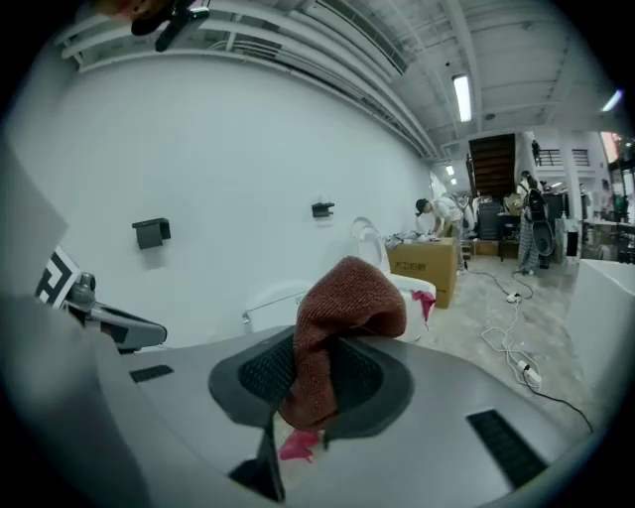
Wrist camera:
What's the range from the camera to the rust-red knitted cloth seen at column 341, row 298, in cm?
The rust-red knitted cloth seen at column 341, row 298 sits about 8 centimeters away.
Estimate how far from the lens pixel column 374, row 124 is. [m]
Maybe 1.79 meters.
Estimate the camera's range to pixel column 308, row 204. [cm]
Somewhere near 115 centimeters.
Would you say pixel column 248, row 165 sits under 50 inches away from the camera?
yes
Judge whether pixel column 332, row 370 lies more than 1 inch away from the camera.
yes
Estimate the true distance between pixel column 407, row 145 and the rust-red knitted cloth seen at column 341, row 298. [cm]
Estimated: 391 centimeters.
